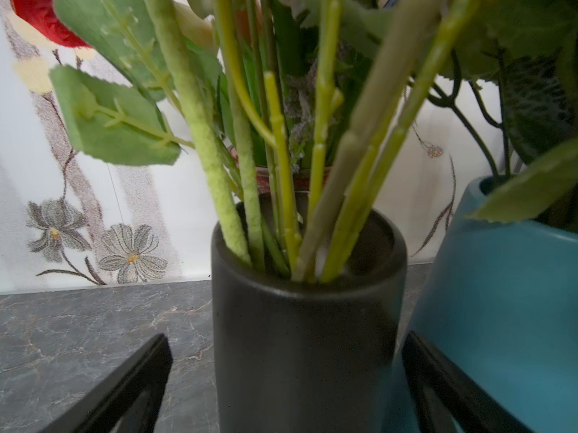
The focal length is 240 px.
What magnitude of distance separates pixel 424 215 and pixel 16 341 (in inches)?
23.60

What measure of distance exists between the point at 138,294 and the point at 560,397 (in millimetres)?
436

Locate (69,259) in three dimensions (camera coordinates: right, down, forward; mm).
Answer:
(-339, 62, 368)

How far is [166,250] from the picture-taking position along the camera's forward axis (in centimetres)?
37.6

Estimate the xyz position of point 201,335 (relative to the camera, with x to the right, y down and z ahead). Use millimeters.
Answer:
(-112, 141, 312)

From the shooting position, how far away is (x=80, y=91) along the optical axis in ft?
0.28

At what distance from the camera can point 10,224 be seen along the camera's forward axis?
1.098ft

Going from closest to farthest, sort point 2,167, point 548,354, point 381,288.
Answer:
point 381,288 → point 548,354 → point 2,167

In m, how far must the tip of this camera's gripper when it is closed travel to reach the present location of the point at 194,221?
0.31

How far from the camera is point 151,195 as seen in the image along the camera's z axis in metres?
0.35

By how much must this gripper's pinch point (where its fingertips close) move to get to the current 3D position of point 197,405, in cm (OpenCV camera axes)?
(-8.9, 12.6, 14.8)

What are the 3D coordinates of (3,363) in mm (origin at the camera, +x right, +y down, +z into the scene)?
(-329, 157, 277)

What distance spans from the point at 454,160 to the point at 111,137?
1.454 feet

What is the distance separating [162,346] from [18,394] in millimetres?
306

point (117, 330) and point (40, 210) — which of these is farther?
point (40, 210)

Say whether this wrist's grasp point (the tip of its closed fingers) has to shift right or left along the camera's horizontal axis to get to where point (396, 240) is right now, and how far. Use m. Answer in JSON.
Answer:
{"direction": "right", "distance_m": 0.042}

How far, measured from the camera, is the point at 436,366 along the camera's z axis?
79mm

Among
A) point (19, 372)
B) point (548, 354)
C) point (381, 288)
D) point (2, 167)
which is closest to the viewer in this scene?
point (381, 288)

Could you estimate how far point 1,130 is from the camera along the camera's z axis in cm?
29.8

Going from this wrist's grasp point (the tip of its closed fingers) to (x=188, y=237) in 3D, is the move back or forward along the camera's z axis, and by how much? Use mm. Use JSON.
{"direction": "forward", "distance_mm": 276}

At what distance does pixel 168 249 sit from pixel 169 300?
0.07 m

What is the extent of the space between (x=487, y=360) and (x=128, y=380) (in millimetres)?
147

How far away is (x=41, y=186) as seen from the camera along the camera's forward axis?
1.074 ft

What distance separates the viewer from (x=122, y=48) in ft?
0.34

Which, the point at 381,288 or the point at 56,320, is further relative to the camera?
the point at 56,320

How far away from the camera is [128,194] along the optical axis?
1.127 ft
